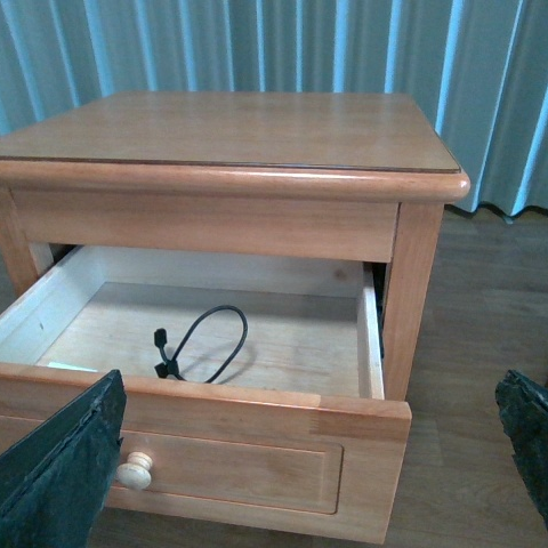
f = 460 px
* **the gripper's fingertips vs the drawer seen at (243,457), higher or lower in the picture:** higher
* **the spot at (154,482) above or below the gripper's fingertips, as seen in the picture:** below
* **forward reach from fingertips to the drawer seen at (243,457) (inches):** 5.4
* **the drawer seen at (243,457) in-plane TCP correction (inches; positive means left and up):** [1.0, -7.8]
